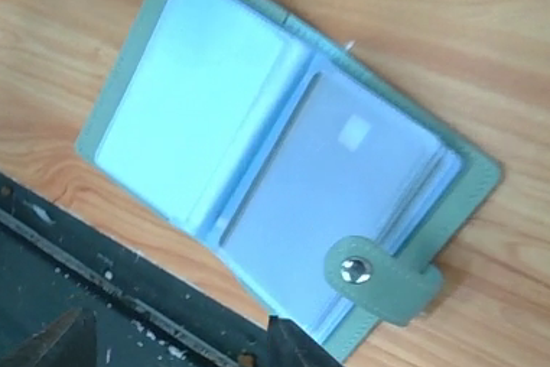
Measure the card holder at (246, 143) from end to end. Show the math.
Physical span ≈ 16.3 cm
Opposite edges: (124, 45), (442, 279)
Span in pixels = √((442 - 124)² + (279 - 45)²) = 395 px
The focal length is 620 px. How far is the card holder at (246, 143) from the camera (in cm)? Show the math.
Depth = focal length · physical span / span in pixels = 620 · 16.3 / 395 = 25.6 cm
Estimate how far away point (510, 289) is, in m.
0.209
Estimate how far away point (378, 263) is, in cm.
20.4
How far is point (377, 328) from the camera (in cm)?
24.0
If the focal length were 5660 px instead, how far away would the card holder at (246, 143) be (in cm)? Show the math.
Depth = focal length · physical span / span in pixels = 5660 · 16.3 / 395 = 233.6 cm
